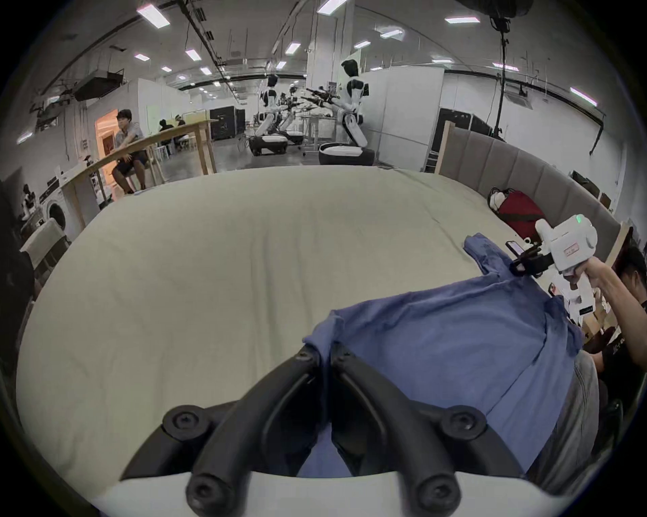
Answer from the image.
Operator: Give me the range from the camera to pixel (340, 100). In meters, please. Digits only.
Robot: 1.661
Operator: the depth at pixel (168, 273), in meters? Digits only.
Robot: 0.263
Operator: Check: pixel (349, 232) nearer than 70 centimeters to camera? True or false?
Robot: True
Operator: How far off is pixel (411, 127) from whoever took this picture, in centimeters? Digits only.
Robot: 217.7
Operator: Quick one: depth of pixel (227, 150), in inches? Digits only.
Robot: 155.1
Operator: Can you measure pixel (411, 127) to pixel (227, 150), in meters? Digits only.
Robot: 4.158
